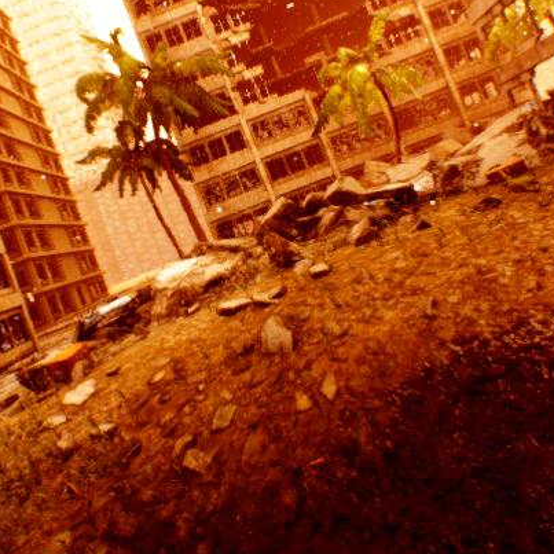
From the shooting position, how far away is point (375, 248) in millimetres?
6401

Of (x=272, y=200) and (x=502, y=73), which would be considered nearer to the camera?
(x=502, y=73)

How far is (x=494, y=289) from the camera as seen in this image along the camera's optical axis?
450 centimetres

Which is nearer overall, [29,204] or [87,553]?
[87,553]

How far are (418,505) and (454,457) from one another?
44cm

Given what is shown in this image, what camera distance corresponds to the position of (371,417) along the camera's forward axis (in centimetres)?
404

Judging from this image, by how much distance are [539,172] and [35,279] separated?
3892 cm

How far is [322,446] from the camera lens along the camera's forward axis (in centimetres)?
402

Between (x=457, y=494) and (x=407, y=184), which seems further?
(x=407, y=184)

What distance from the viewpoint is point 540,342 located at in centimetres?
392

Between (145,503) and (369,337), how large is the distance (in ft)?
8.37

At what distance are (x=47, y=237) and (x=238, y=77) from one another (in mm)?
24520

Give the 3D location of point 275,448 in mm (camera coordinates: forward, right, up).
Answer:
(4186, -36, -1484)

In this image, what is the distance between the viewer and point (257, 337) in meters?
5.64

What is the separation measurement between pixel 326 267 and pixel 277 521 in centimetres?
335

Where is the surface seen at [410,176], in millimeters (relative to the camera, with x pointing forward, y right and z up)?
(11982, 3573, 2794)

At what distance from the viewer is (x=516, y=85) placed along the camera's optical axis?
18548 mm

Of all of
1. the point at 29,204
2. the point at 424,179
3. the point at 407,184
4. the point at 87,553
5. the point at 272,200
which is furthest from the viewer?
the point at 29,204

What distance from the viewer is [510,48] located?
24.7 metres

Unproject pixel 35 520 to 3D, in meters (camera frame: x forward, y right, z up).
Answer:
(4.13, -2.19, -2.14)

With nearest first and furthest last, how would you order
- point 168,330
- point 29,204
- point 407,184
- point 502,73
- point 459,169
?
1. point 168,330
2. point 459,169
3. point 407,184
4. point 502,73
5. point 29,204

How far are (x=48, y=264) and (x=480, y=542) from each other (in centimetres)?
4275

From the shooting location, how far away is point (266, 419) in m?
4.46
